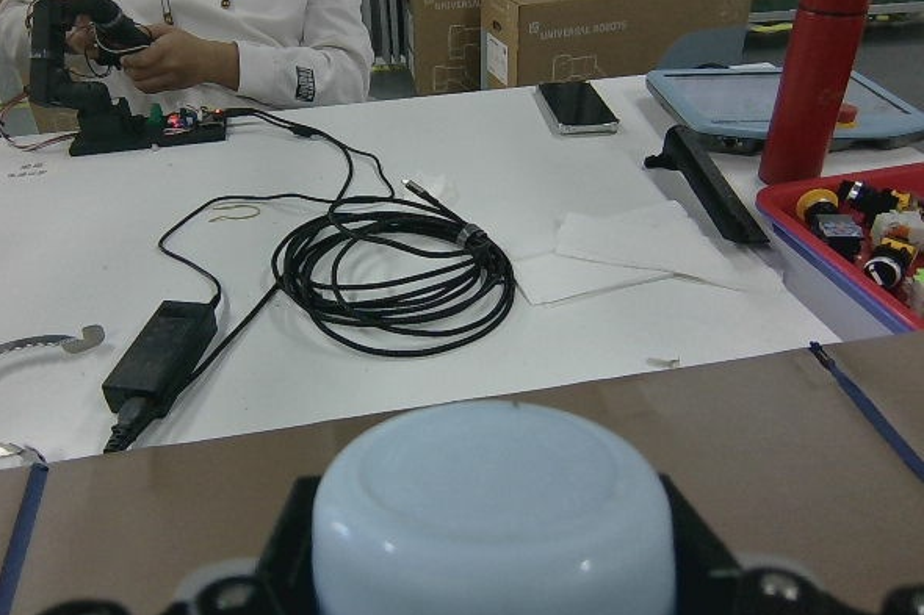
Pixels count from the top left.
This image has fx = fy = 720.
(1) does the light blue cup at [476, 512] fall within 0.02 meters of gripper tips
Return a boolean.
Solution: False
